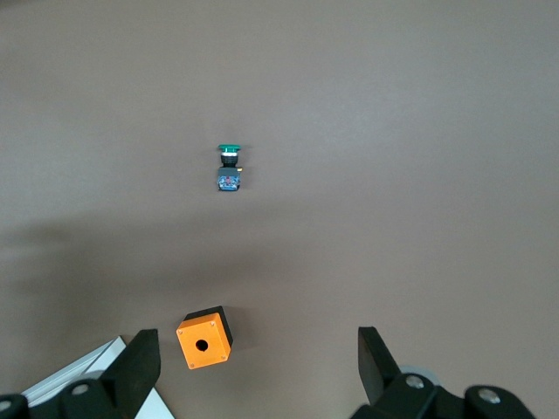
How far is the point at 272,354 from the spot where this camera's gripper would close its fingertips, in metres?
0.538

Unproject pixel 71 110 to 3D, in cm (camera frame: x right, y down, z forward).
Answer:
(-37.4, -17.9, 59.6)

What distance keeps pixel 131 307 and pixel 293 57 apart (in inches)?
21.62

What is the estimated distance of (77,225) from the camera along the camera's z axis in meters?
0.627

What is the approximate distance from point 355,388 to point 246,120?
55.3 centimetres

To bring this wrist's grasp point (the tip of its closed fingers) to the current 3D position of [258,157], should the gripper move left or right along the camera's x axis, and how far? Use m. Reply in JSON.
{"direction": "left", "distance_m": 0.030}

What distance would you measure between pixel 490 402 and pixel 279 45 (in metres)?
0.584

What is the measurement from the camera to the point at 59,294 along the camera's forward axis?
64.8 centimetres

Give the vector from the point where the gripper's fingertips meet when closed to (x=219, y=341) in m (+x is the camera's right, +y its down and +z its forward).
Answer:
(-0.097, 0.168, 0.422)

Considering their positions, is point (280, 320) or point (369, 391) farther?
point (280, 320)

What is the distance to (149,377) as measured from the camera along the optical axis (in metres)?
0.140

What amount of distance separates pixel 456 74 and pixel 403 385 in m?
0.603

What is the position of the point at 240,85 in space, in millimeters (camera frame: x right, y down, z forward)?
(-70, -217, 581)

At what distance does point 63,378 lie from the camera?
21.42 inches

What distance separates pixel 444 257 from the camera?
0.615m

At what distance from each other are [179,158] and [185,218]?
4.31 inches

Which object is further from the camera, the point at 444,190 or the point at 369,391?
the point at 444,190

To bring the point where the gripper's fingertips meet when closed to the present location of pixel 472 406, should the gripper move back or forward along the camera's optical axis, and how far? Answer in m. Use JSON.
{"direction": "back", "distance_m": 0.070}

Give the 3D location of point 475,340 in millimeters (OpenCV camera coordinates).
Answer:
(370, 248, 638)

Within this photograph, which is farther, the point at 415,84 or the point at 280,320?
the point at 280,320

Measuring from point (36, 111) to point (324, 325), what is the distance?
65.5cm

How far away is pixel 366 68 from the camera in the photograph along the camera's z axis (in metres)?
0.570

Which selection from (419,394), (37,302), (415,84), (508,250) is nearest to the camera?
(419,394)

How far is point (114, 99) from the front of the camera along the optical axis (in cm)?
59.1

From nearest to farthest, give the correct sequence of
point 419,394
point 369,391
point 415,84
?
point 419,394, point 369,391, point 415,84

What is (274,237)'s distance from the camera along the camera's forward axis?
620 mm

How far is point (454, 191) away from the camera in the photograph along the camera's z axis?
1.959 feet
